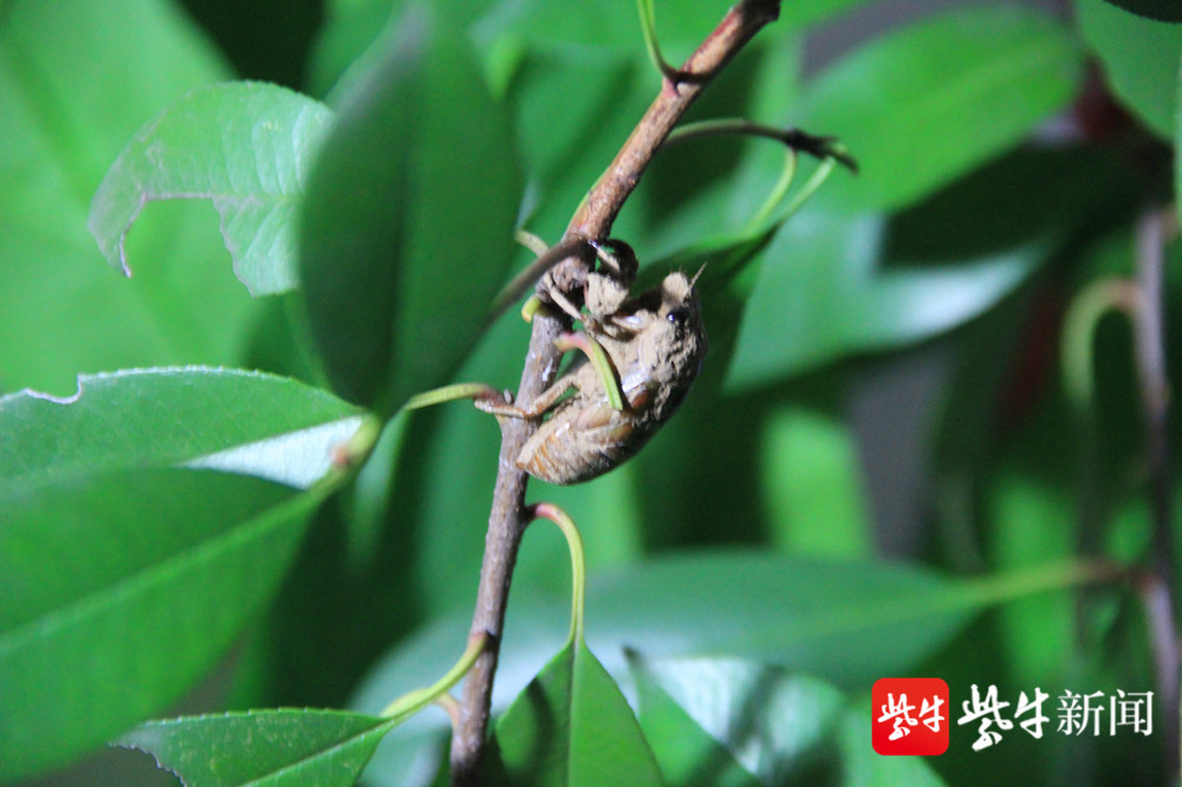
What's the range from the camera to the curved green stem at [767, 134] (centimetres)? ~11.1 cm
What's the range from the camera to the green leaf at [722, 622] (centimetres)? ~16.8 cm
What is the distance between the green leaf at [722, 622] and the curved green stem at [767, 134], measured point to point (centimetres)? ~8.2 cm
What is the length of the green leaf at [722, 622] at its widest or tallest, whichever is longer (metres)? ~0.111 m
